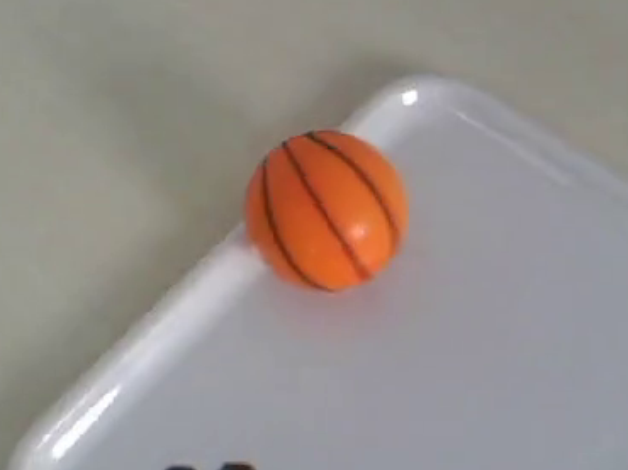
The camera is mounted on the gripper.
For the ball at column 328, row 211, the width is 2.3 in.
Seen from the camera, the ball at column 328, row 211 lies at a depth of 11.0 in.
